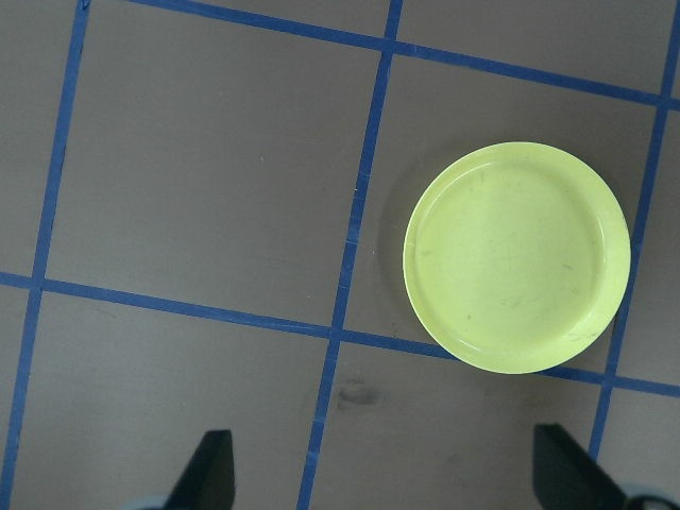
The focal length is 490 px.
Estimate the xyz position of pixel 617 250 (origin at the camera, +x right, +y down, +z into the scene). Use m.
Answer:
(0.222, -0.003, 0.398)

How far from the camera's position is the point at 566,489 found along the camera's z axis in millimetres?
123

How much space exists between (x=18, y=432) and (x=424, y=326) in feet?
1.12

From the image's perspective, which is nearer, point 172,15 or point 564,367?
point 172,15

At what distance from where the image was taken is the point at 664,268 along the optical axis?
0.41 m

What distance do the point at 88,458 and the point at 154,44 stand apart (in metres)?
0.34

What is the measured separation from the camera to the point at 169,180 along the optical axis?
39.1cm

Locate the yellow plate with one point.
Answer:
(517, 256)

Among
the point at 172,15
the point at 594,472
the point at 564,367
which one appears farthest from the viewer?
the point at 564,367

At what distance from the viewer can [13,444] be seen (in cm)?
39.9

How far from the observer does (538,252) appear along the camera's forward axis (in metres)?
0.40

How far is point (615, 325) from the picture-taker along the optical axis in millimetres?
415

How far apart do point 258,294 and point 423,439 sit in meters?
0.18

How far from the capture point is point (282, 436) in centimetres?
40.8

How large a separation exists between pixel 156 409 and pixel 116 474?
0.211 ft

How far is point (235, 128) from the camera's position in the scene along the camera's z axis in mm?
391

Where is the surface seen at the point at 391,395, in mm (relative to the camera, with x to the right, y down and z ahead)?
(39, 118, 410)

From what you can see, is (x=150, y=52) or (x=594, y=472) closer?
(x=594, y=472)
